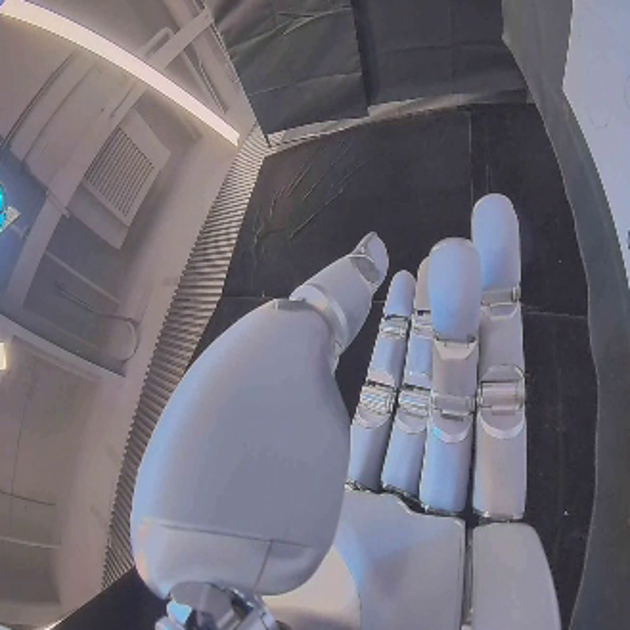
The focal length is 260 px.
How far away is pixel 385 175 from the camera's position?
3.101ft

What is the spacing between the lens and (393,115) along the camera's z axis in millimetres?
1075

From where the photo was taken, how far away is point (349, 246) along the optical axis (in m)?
0.894

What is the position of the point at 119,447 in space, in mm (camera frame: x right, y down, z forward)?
(-1014, 521, 1054)

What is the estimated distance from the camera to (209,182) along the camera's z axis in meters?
1.735

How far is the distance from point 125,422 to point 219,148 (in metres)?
1.774

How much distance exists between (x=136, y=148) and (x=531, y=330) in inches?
94.53

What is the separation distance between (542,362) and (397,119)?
1.004 metres

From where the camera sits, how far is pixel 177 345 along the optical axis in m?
1.148

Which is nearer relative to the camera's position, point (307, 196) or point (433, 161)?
point (433, 161)

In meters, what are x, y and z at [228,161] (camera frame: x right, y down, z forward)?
(-0.630, -0.899, 1.741)

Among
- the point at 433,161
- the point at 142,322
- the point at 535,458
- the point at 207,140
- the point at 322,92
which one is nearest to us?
the point at 535,458

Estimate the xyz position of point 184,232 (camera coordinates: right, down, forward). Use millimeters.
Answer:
(-846, -437, 1558)

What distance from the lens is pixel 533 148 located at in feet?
2.253

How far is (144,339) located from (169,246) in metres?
0.550

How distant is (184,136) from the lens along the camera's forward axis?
2.010m

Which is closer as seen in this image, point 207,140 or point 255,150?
point 255,150

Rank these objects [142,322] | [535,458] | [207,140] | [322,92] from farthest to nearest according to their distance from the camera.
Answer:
1. [207,140]
2. [142,322]
3. [322,92]
4. [535,458]

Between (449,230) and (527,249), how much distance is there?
25.2 centimetres

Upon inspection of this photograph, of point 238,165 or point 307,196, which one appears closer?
point 307,196

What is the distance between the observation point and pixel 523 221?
64.0cm

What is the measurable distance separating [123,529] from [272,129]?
1779 millimetres

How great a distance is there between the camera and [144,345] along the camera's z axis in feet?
4.167
